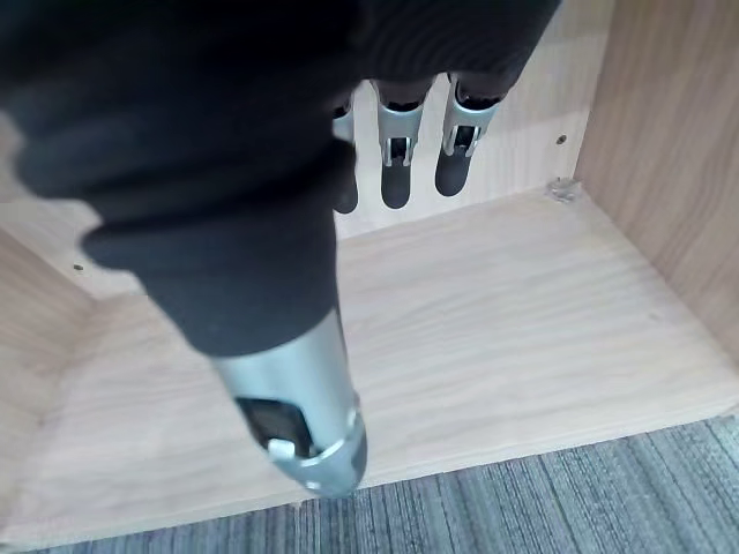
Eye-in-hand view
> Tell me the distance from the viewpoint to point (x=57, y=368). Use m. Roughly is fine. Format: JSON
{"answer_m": 0.41}
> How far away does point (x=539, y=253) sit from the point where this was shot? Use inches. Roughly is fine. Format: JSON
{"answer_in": 14}
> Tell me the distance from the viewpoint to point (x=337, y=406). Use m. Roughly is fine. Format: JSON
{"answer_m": 0.06}
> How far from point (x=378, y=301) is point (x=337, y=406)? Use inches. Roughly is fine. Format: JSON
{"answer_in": 12}
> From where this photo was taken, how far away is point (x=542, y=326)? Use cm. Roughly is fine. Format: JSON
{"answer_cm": 31}
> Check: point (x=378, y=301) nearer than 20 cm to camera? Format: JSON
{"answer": false}
